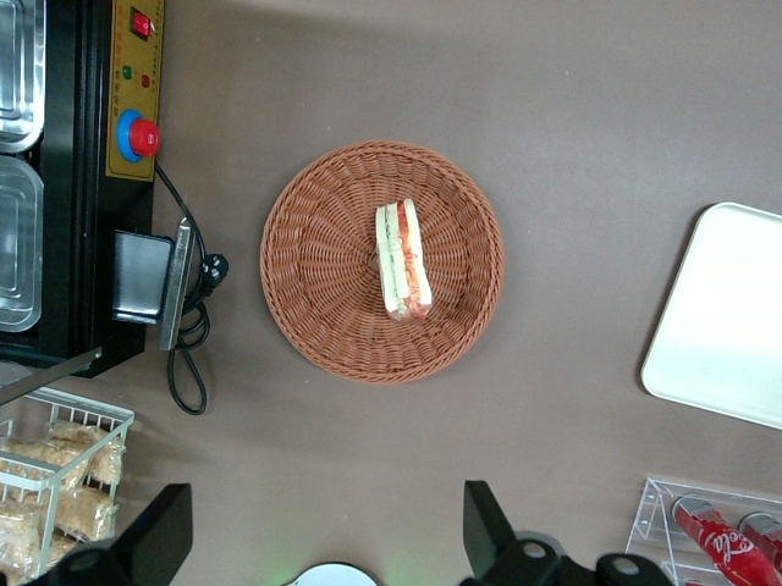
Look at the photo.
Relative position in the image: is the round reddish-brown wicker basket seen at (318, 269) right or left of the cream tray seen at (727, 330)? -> Left.
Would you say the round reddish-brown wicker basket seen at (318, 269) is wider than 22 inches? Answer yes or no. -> No.
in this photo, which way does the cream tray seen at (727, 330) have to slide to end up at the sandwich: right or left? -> Left.
